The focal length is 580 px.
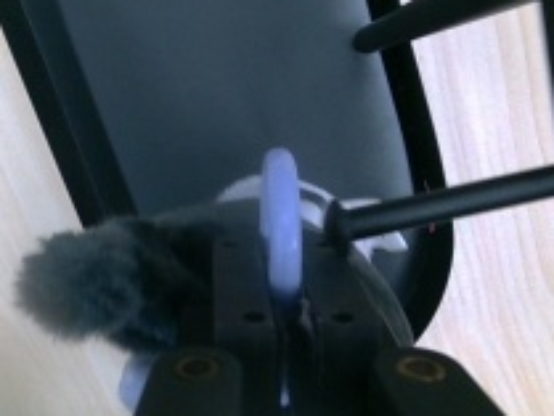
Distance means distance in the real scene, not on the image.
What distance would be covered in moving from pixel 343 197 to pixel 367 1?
8.6cm

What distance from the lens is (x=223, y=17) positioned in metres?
0.256

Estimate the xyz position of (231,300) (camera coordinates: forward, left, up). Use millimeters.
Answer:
(86, 7, -14)

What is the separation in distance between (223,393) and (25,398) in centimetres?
27.5

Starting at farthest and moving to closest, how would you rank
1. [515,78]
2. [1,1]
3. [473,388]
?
1. [515,78]
2. [1,1]
3. [473,388]

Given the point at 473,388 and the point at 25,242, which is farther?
the point at 25,242

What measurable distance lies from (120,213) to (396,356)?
21.9cm

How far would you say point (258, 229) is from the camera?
0.123 metres

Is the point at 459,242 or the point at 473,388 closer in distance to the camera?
the point at 473,388

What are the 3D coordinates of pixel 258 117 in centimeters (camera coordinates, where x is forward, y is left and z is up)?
(26.6, 0.9, 4.1)

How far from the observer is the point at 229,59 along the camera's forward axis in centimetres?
26.0

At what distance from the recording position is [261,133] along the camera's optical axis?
267 millimetres

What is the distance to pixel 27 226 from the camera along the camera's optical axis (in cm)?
27.3

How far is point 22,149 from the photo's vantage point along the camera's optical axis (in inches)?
10.43

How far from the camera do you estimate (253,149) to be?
0.269 meters

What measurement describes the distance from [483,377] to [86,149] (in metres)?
0.231

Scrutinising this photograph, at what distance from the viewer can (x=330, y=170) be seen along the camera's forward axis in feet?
0.893

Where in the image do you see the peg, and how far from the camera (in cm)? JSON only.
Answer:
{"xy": [467, 197], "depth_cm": 7.7}
